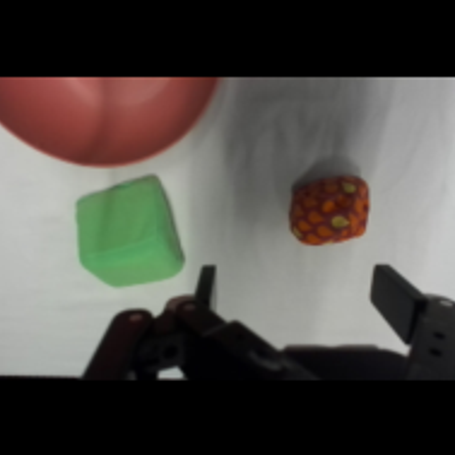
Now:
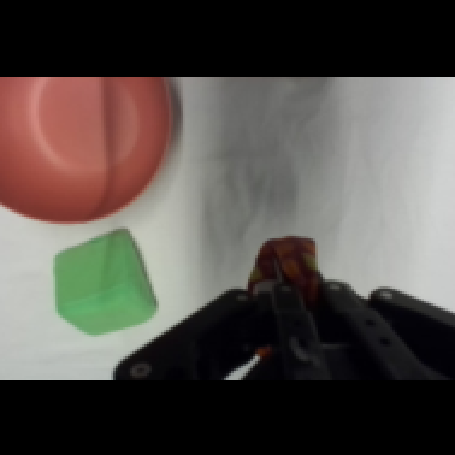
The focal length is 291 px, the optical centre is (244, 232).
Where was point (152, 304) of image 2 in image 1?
[179, 259]
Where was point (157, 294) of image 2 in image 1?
[184, 249]
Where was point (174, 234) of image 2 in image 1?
[207, 186]
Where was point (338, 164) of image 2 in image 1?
[405, 116]
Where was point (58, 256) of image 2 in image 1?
[81, 201]
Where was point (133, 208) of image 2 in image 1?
[163, 152]
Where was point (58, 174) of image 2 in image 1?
[81, 106]
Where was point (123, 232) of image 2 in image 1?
[153, 179]
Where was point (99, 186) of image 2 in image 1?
[127, 124]
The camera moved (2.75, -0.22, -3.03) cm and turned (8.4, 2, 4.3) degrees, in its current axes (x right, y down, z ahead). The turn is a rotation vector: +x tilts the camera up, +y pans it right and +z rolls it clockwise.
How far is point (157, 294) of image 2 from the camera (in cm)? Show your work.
Match in image 1: (184, 249)
Lens distortion: small
Corrected for the turn = (184, 249) rotated by (-8.4, -2, -4.3) degrees = (175, 298)
Shift in x = 175 - 157 = 18 px
Pixels from centre = 175 - 244 = -69 px
Depth = (focal length * move right - pixels from centre * move ahead) / shift = (291 * 2.75 - (-69) * (-3.03)) / 18 = (800.25 - 209.07) / 18 = 591.18 / 18 = 32.8 cm
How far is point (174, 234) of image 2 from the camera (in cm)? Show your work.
Match in image 1: (207, 186)
Lens distortion: small
Corrected for the turn = (207, 186) rotated by (-8.4, -2, -4.3) degrees = (195, 232)
Shift in x = 195 - 174 = 21 px
Pixels from centre = 195 - 244 = -49 px
Depth = (focal length * move right - pixels from centre * move ahead) / shift = (291 * 2.75 - (-49) * (-3.03)) / 21 = (800.25 - 148.47) / 21 = 651.78 / 21 = 31.0 cm
